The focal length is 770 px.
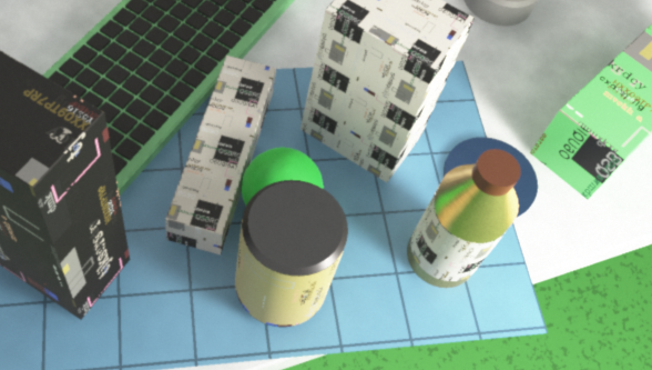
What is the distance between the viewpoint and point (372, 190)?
2.229ft

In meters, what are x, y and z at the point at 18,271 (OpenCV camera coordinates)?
(-0.236, 0.067, 0.575)

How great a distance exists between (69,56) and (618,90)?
488 mm

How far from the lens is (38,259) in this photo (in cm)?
51.3

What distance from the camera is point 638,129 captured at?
0.666 meters

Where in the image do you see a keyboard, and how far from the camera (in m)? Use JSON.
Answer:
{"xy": [195, 22], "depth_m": 0.724}

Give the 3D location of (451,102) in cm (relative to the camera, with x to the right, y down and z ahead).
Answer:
(11.9, -7.8, 74.1)

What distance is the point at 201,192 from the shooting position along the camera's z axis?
23.99 inches

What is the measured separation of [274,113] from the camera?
27.76 inches

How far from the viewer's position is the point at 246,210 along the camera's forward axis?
1.738ft

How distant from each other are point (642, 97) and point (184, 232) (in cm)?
40.9

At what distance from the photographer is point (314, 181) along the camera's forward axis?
0.609 metres

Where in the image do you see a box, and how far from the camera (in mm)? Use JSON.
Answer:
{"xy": [629, 100], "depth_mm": 680}

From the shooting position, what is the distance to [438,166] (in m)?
0.703
